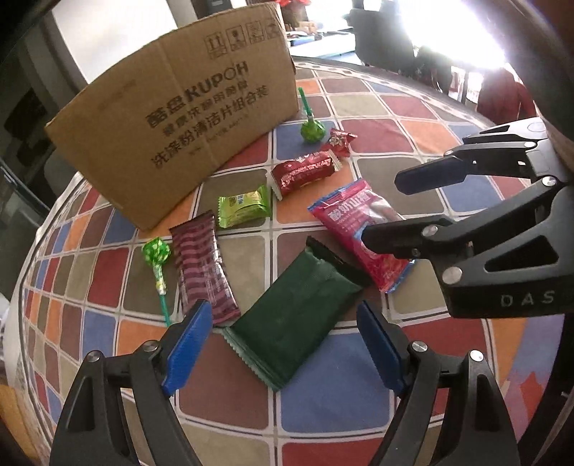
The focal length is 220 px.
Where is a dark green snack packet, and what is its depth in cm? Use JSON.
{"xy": [290, 321], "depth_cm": 12.7}
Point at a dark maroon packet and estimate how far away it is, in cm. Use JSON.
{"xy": [196, 248], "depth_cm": 16.4}
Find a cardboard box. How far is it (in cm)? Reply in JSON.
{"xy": [182, 104], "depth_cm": 13.8}
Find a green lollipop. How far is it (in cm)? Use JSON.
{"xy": [156, 251], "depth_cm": 15.6}
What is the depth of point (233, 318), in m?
0.139
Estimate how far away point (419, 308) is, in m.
0.121
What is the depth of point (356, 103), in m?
0.239
